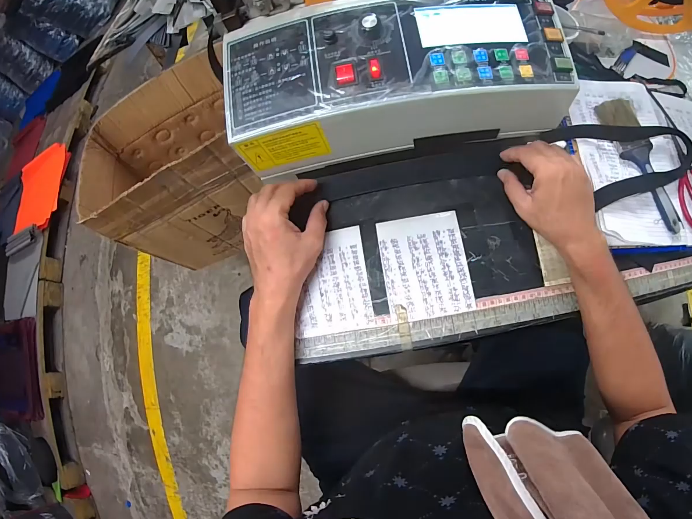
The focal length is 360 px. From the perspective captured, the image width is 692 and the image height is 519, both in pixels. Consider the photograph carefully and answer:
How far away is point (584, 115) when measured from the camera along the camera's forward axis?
16.08 inches

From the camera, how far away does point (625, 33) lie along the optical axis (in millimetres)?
396

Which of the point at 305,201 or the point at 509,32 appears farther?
the point at 305,201

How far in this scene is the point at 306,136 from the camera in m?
0.38

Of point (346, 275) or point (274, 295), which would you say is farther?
point (346, 275)

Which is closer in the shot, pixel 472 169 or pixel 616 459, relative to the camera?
pixel 616 459

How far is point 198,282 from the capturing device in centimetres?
129.0

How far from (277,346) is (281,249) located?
0.11 meters

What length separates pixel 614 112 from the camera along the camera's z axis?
37.9cm

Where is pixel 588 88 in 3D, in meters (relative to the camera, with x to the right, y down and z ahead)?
(0.360, -0.280, 0.417)

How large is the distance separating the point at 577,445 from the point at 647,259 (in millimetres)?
283

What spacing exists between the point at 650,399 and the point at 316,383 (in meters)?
0.53

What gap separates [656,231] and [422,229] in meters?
0.33

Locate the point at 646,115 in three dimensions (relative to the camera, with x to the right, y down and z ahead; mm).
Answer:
(442, -237, 369)

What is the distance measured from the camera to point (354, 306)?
42.2cm

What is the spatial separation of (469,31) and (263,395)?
1.524 ft

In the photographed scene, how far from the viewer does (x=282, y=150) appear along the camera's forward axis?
403 millimetres

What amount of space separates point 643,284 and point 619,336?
4.42 inches

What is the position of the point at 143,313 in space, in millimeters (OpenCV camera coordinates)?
(-852, 203, 1305)

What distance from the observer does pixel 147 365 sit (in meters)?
1.26

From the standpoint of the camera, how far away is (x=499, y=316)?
0.38 metres
